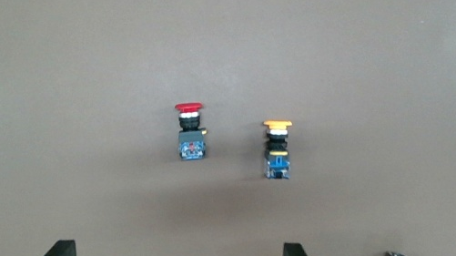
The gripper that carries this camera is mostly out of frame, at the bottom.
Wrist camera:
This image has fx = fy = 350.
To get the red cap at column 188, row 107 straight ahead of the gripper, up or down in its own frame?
up
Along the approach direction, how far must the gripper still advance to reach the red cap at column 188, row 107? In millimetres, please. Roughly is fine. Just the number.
321
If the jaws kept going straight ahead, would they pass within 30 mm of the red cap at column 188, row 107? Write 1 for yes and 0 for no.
0
